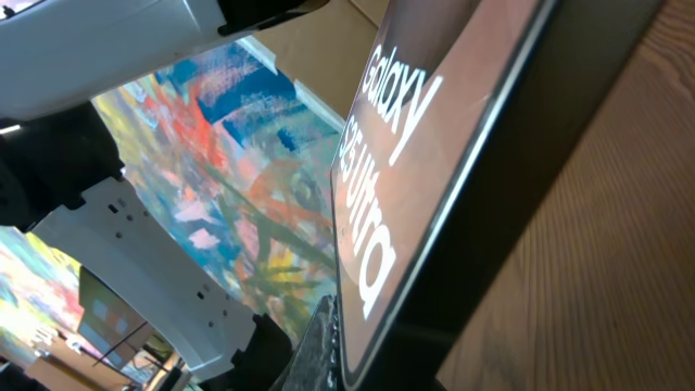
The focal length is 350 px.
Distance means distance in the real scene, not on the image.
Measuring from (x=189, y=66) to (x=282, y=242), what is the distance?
1.917ft

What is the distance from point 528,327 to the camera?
295 mm

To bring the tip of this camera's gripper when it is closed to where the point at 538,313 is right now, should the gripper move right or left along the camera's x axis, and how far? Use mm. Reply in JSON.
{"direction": "right", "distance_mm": 165}

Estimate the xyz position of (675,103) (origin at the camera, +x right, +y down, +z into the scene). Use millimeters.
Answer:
(309, -84, 326)

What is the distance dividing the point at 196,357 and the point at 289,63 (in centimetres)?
64.8

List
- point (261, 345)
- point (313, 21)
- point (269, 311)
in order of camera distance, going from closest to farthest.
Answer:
point (261, 345)
point (313, 21)
point (269, 311)

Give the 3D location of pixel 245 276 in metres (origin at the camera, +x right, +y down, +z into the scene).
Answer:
(-0.380, 0.319, 1.362)

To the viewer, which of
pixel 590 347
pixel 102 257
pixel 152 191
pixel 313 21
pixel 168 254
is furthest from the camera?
pixel 152 191

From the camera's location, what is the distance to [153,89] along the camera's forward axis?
39.32 inches

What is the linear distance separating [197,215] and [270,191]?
38.1 cm

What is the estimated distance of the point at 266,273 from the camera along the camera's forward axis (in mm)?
1292

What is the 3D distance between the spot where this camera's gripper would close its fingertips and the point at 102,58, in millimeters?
211

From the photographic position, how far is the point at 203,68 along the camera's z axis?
0.891 m

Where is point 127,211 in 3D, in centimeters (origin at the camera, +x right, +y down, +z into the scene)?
(-17.7, 1.4, 28.6)

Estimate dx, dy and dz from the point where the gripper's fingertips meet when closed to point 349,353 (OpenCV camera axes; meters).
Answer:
(0.001, -0.005, -0.029)

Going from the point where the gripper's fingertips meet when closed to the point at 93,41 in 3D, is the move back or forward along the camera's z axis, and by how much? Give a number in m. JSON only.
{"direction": "forward", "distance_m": 0.099}

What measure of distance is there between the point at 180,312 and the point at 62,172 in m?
0.141

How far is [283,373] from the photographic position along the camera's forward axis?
341 mm

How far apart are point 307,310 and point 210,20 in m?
1.264

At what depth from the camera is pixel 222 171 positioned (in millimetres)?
1072

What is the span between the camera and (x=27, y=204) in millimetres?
240

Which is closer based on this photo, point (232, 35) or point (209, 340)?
point (232, 35)

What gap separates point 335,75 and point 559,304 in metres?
0.620

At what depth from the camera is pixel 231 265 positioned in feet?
4.437

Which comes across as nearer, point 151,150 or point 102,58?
point 102,58

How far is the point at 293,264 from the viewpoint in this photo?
1202 millimetres

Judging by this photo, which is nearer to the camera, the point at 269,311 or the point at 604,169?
the point at 604,169
